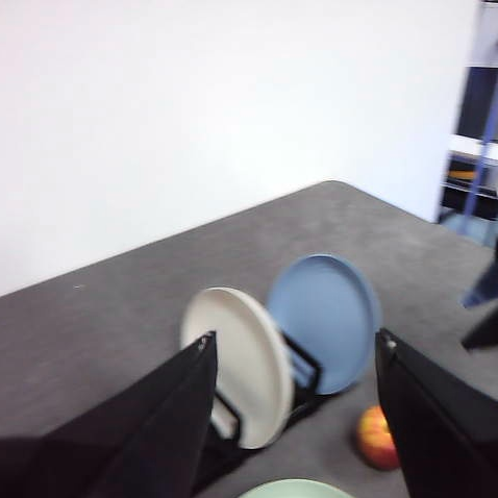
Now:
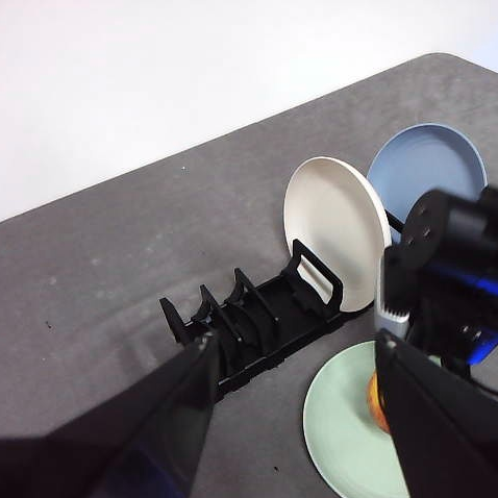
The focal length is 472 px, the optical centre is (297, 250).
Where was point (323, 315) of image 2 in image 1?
[223, 454]
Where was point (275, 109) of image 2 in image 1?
[181, 227]
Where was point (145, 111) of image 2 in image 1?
[41, 230]
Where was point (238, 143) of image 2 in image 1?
[141, 260]
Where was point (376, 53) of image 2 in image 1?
[279, 179]
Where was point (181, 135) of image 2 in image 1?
[80, 253]
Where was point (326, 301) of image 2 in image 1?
[227, 437]
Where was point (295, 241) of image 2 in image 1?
hidden
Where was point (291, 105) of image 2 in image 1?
[197, 224]
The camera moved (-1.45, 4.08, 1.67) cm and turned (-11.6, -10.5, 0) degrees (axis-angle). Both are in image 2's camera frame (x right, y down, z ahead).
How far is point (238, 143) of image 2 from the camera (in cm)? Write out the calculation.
In image 1: (141, 260)
Lens distortion: small
With the camera's turn undone = (141, 260) rotated by (11.6, 10.5, 0) degrees = (231, 165)
Parallax in y = 165 - 143 = 22 px
Pixels from centre = 165 - 250 = -85 px
Depth = (focal length * move down - pixels from centre * move ahead) / parallax = (472 * 4.08 - (-85) * 1.67) / 22 = (1925.76 - (-141.95)) / 22 = 2067.71 / 22 = 94.0 cm
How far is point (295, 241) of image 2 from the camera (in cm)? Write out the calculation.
In image 1: hidden, so can't triangulate
Depth ~ 64.4 cm
